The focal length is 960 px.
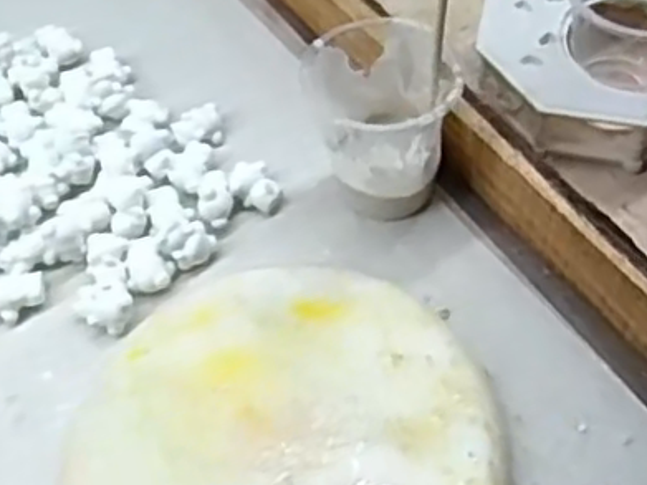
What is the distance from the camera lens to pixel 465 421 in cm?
36.8

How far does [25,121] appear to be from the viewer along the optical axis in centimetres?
47.2

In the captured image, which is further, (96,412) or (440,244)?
(440,244)

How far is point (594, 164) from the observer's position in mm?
455

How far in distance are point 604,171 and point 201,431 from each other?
223mm

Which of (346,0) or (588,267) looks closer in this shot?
(588,267)

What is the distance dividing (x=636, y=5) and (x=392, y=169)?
16.8cm

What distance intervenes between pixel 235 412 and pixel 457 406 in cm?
8.5

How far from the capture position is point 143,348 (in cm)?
39.7

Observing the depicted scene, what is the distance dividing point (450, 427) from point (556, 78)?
0.172 m

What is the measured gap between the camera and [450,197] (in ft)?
1.460

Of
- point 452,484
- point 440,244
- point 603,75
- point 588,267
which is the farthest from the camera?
point 603,75

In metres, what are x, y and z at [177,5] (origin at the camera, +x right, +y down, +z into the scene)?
(-0.079, -0.129, 0.519)

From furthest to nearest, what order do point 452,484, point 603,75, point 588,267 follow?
point 603,75 > point 588,267 > point 452,484

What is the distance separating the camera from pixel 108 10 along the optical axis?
1.698 ft

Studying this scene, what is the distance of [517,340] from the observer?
16.02 inches

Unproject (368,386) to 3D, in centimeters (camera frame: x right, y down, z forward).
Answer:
(1.8, 5.5, 37.9)

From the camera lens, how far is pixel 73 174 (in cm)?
45.1

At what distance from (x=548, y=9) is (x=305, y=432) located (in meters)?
0.237

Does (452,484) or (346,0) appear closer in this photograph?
(452,484)

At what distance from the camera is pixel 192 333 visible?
0.393 m

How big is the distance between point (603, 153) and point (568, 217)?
8.2 centimetres

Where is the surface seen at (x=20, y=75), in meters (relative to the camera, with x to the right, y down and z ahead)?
(-0.152, -0.084, 0.485)
